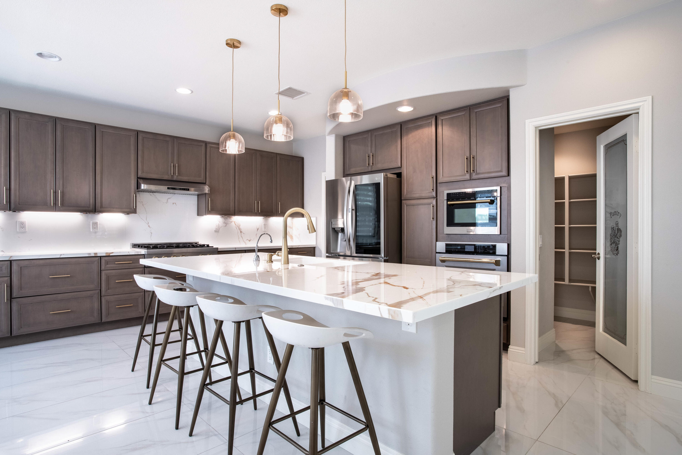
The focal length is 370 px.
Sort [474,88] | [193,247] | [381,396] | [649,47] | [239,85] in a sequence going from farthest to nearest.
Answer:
[193,247] > [239,85] > [474,88] > [649,47] > [381,396]

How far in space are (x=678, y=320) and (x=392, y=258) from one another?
2.40 metres

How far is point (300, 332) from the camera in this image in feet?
4.45

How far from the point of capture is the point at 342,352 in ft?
6.24

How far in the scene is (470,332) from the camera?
5.82 ft

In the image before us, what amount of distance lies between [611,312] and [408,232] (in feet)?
6.38

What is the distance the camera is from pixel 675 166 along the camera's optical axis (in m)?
2.43

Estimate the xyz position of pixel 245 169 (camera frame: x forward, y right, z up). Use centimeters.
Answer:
(530, -137, 83)

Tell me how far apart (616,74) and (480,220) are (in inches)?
58.6

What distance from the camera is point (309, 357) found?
2127 mm

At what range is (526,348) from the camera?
10.3 feet

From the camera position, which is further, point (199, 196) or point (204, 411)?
point (199, 196)

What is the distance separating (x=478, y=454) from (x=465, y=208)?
2.28 m

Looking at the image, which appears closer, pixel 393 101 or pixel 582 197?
pixel 393 101

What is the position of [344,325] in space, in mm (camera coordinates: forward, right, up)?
(1864, 17, -495)

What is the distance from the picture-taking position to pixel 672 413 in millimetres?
2256

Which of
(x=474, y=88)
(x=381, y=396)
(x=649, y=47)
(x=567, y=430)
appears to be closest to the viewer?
(x=381, y=396)

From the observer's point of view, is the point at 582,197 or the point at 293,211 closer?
the point at 293,211

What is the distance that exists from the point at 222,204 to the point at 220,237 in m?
0.54

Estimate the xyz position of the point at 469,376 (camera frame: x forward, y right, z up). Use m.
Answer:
(1.77, 0.62, -0.71)

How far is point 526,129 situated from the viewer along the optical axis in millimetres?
3119

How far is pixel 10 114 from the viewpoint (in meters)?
3.62

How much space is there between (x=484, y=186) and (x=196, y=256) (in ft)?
9.05
